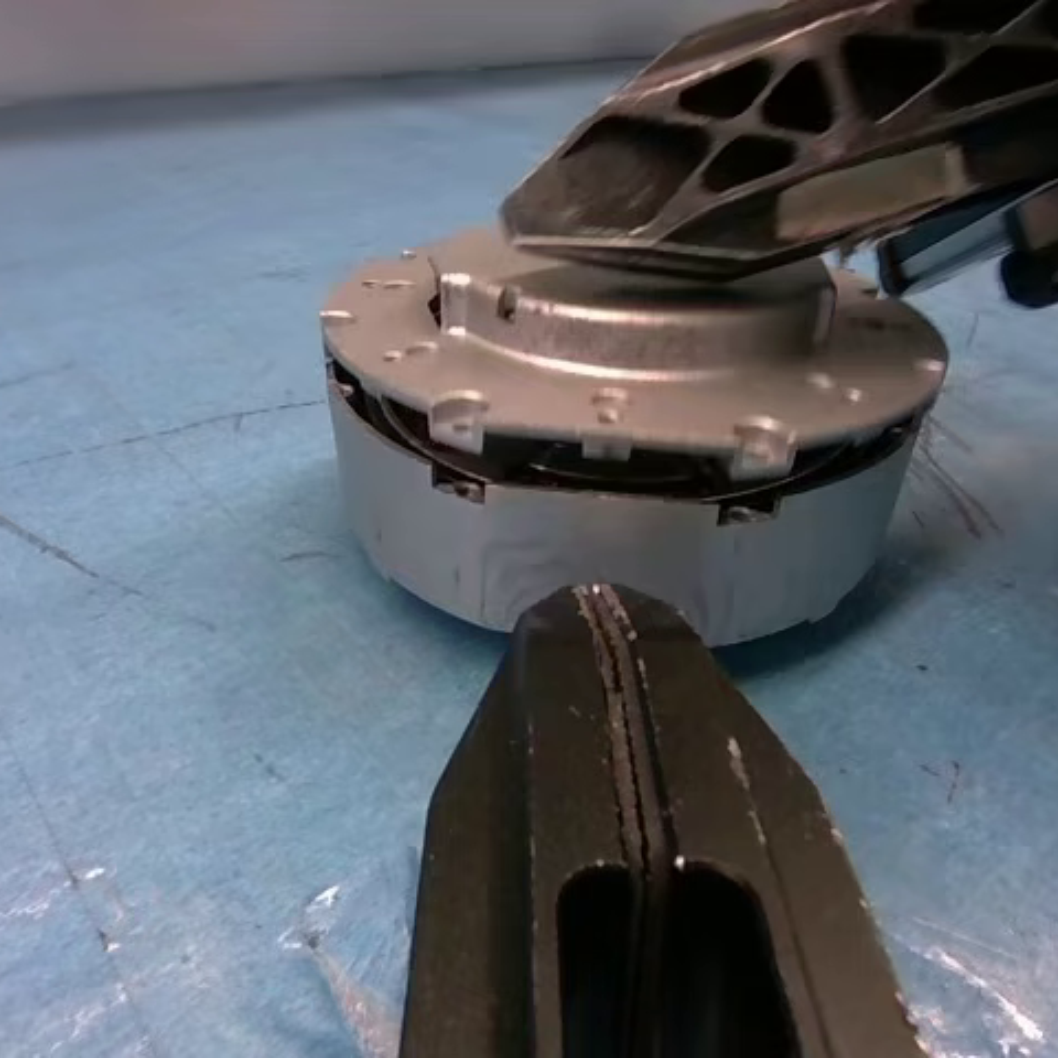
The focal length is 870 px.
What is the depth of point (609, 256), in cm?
11.6
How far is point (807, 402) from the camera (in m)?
0.109
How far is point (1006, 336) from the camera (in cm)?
23.9
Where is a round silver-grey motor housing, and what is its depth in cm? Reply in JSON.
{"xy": [554, 424], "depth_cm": 10.4}
